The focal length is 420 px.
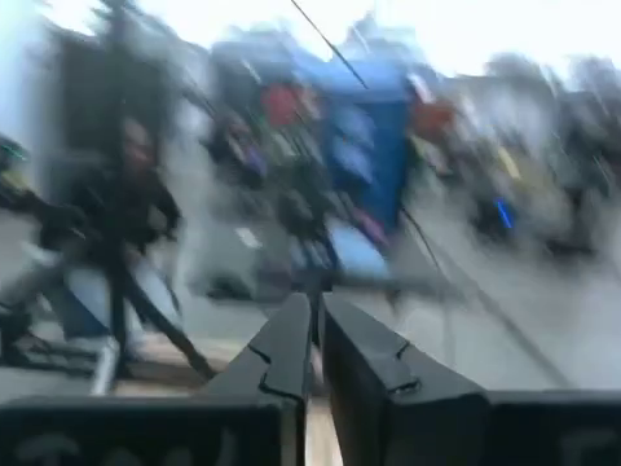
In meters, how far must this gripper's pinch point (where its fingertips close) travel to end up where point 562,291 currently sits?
3.193

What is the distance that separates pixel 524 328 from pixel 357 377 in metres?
2.651

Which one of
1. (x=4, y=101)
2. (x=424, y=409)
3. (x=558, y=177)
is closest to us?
(x=424, y=409)

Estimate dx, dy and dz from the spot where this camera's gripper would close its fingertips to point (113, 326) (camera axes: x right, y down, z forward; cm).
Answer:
(-42.6, 18.3, 76.1)

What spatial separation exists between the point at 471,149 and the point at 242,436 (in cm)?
339.9

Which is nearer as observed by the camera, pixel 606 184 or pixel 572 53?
pixel 572 53

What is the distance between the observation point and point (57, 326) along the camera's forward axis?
0.917 m

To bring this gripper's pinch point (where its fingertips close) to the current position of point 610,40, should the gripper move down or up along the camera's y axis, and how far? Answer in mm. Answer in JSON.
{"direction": "up", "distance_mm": 1328}

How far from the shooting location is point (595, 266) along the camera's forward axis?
3227 mm

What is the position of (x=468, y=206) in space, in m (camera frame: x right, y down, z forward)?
(1.190, -0.200, 3.307)

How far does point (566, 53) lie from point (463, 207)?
122.5cm

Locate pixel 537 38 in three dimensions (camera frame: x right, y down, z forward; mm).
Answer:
(1527, -1318, 2984)

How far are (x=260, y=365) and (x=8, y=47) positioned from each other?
8.535 ft

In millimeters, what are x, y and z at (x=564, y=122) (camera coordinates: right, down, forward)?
(1825, -799, 3201)

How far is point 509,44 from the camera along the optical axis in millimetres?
2972

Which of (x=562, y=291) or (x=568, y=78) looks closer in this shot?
(x=562, y=291)

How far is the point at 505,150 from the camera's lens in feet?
10.489

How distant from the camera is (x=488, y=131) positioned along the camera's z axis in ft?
10.292

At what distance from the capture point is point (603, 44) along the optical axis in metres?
3.055

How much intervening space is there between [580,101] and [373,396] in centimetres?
376.7

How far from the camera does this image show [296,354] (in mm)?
72

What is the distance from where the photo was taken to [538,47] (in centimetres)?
300.6

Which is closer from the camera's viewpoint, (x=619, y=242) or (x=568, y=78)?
(x=568, y=78)

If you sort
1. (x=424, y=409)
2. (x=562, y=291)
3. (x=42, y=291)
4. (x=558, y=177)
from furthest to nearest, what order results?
(x=558, y=177), (x=562, y=291), (x=42, y=291), (x=424, y=409)

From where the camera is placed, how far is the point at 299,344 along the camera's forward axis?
7.5 centimetres

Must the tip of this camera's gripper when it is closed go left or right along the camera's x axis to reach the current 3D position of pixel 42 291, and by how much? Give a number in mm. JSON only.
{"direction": "left", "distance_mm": 584}

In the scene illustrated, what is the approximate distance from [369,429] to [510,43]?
3.454 meters
